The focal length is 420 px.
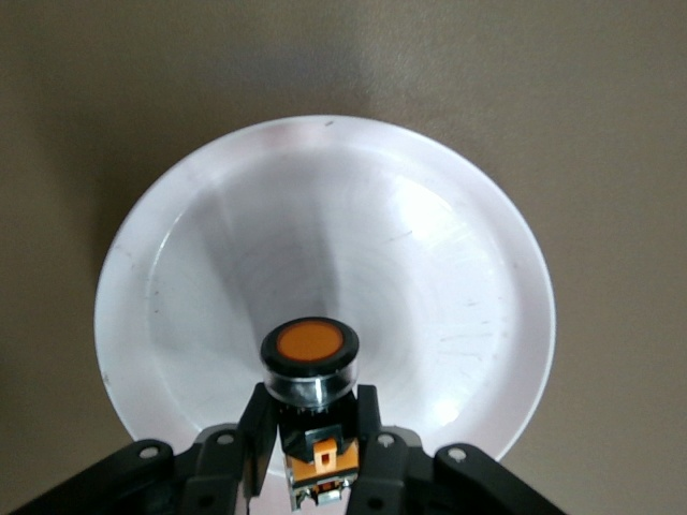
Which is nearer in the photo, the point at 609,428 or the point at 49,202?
the point at 49,202

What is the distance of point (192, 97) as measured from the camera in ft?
0.52

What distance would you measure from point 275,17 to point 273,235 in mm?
81

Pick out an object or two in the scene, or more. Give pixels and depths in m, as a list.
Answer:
- pink plate [451,268]: 0.177 m
- orange switch [311,399]: 0.139 m

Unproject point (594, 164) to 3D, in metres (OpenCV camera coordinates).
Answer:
(0.102, -0.039, 0.170)

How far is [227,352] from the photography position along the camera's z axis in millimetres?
185

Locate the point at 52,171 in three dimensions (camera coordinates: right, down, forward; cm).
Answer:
(-11.7, -3.5, 16.4)

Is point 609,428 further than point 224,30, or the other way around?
point 609,428

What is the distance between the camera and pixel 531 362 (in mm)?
179

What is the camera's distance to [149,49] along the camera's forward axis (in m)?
0.15

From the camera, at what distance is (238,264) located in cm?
17.4

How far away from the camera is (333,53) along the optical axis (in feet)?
0.51

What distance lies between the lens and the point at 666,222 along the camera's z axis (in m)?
0.18

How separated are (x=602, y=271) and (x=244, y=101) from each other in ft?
0.55

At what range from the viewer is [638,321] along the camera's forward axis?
19.1cm

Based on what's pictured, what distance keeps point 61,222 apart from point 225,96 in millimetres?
87

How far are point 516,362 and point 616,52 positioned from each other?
131mm

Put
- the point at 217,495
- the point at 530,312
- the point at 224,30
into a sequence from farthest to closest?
the point at 530,312
the point at 224,30
the point at 217,495
